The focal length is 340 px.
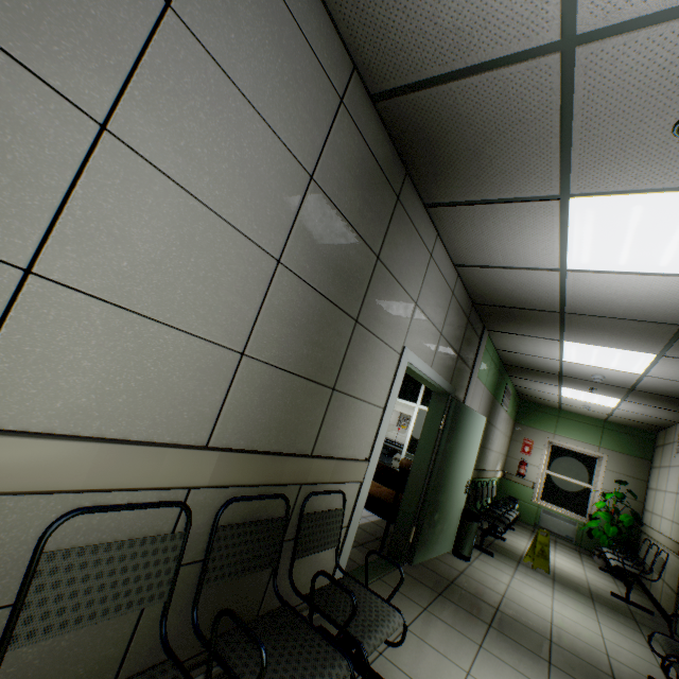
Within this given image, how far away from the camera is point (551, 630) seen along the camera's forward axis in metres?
3.62

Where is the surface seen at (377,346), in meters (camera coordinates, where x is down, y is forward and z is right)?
(0.05, 2.62, 0.29)

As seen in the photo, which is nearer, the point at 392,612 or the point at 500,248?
the point at 392,612

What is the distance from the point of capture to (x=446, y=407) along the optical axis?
431cm

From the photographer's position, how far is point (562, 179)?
2.13 metres

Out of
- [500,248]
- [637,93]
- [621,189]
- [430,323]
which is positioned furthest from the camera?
[430,323]

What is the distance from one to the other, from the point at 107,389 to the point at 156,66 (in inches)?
42.9

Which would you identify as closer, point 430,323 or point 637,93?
point 637,93

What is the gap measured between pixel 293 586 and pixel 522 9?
3.00 m

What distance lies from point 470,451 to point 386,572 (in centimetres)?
216

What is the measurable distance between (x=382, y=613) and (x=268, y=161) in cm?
254

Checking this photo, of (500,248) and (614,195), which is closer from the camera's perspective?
(614,195)

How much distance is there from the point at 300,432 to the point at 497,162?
2090mm

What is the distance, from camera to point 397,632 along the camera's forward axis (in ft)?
8.79

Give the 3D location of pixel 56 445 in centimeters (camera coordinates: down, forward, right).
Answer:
(32, 103, -86)

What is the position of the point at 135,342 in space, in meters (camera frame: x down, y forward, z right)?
(0.01, 1.21, -0.73)

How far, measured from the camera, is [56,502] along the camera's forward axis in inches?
43.4

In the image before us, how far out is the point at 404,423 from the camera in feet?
37.6

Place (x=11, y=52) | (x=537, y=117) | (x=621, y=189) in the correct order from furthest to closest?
(x=621, y=189), (x=537, y=117), (x=11, y=52)

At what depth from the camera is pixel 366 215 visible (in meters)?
2.21

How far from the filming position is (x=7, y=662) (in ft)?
3.51

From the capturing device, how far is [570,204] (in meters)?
2.28

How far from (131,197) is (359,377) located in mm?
1761
